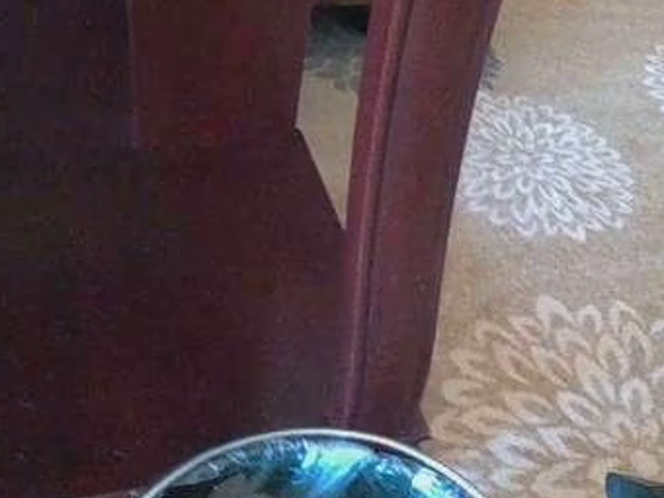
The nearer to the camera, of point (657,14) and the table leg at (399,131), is the table leg at (399,131).
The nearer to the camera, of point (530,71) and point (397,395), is point (397,395).
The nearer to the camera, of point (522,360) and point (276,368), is point (276,368).
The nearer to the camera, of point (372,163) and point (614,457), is point (372,163).
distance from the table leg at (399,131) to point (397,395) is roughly twenty-four centimetres
